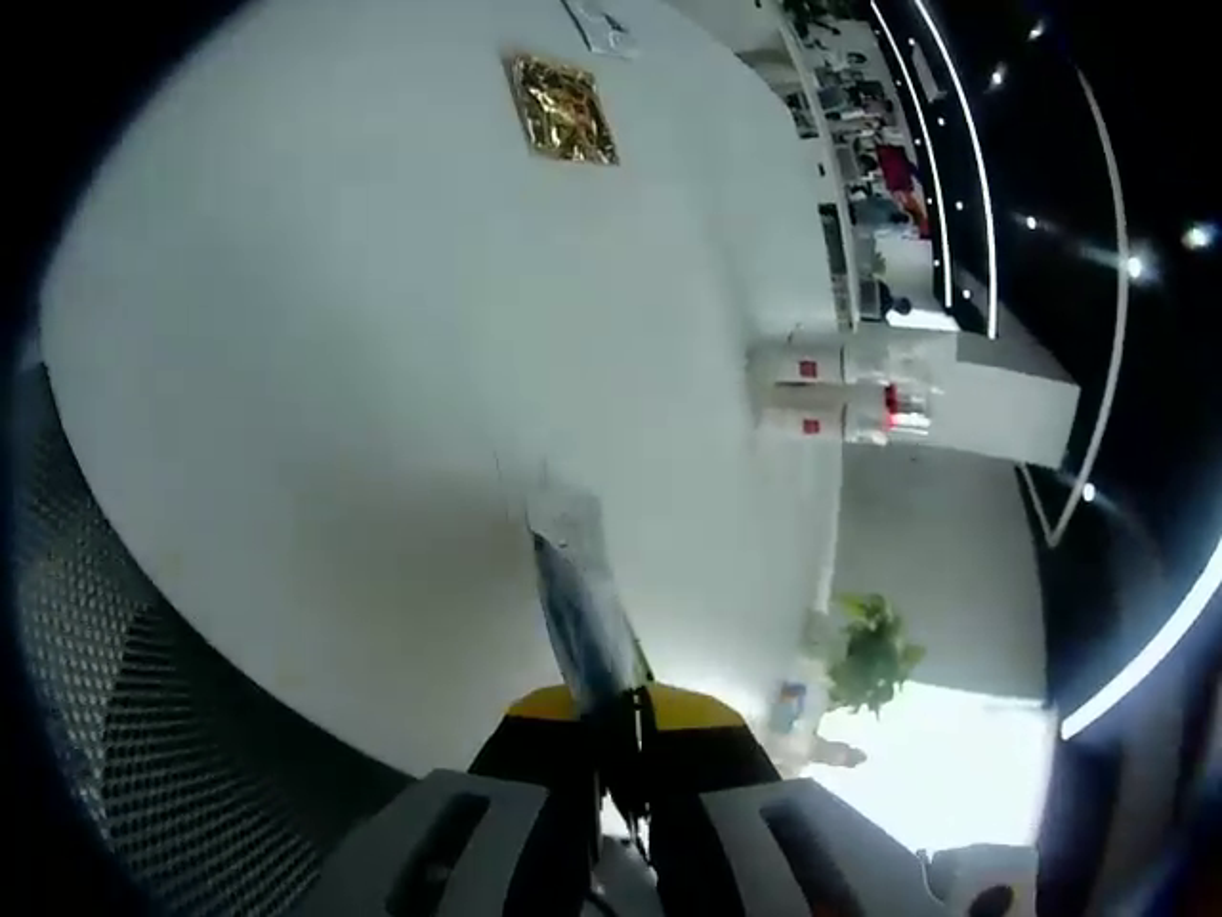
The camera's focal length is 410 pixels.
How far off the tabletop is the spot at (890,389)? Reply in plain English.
The spot at (890,389) is 123 mm above the tabletop.
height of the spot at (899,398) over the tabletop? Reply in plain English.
The spot at (899,398) is 133 mm above the tabletop.
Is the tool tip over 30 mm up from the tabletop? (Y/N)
Y
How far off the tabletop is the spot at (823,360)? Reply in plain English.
The spot at (823,360) is 65 mm above the tabletop.
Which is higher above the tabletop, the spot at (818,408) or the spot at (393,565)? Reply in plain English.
Of the spot at (818,408) and the spot at (393,565), the spot at (818,408) is higher.
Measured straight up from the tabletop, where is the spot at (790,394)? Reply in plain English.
Relative to the tabletop, the height of the spot at (790,394) is 33 mm.
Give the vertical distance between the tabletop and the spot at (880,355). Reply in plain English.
Relative to the tabletop, the height of the spot at (880,355) is 114 mm.
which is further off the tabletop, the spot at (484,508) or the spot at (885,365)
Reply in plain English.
The one that's higher is the spot at (885,365).
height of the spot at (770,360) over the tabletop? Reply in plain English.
The spot at (770,360) is 19 mm above the tabletop.
